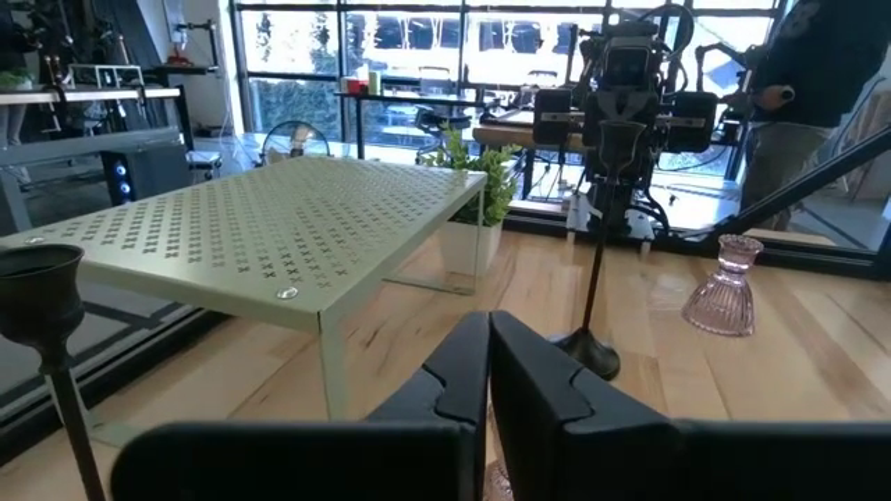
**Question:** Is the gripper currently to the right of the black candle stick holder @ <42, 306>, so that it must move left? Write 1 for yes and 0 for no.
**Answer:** 1

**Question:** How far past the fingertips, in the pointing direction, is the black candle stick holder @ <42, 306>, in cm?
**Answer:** 5.0 centimeters

